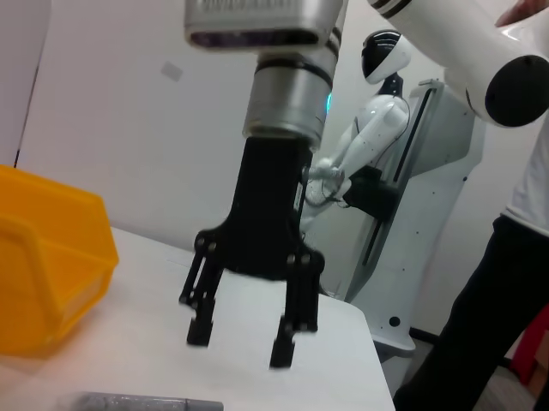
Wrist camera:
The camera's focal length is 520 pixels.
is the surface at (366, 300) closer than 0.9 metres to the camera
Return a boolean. false
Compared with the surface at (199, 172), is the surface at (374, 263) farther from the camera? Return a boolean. true
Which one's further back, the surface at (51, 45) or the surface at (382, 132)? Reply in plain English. In terms of distance to the camera, between the surface at (51, 45) and the surface at (382, 132) the larger belongs to the surface at (382, 132).
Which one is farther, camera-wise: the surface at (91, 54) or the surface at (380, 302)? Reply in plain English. From the camera's viewpoint, the farther of the surface at (91, 54) and the surface at (380, 302) is the surface at (380, 302).
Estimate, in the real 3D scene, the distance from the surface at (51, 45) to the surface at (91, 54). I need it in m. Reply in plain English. The distance of the surface at (51, 45) from the surface at (91, 54) is about 0.06 metres.
